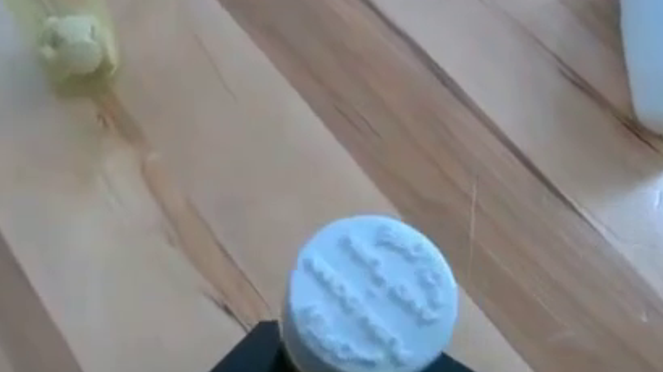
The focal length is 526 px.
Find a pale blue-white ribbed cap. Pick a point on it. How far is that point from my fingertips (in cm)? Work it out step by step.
Where the fingertips would meet: pixel (334, 341), depth ≈ 10.9 cm
Pale blue-white ribbed cap: pixel (371, 301), depth ≈ 6.9 cm
Forward = object depth - fingertip depth = 6.9 - 10.9 = -4.0 cm
Right of the fingertips ≈ 0.1 cm
Down from the fingertips ≈ -1.2 cm
Distance = √(forward² + right² + down²) = √((-4.0)² + 0.1² + (-1.2)²) = 4.2 cm
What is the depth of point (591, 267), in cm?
14.2
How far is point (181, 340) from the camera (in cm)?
12.5
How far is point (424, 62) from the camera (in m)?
0.161
